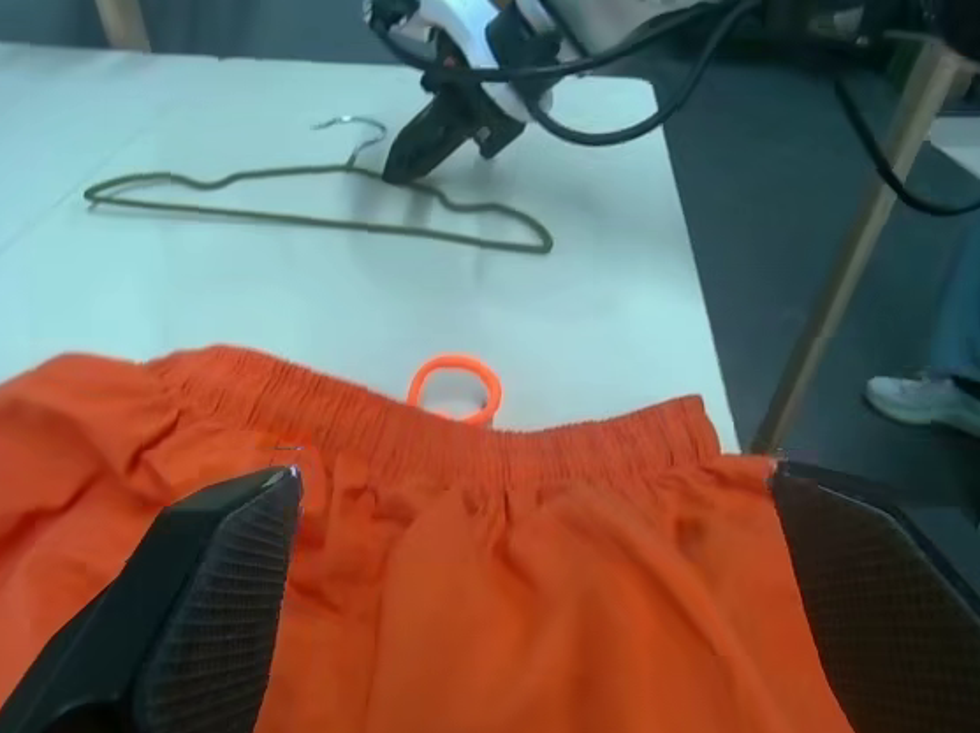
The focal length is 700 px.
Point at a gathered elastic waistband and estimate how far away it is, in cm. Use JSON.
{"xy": [252, 391], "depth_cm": 24.2}
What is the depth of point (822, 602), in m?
0.090
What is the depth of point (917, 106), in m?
0.663
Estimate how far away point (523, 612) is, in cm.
20.5
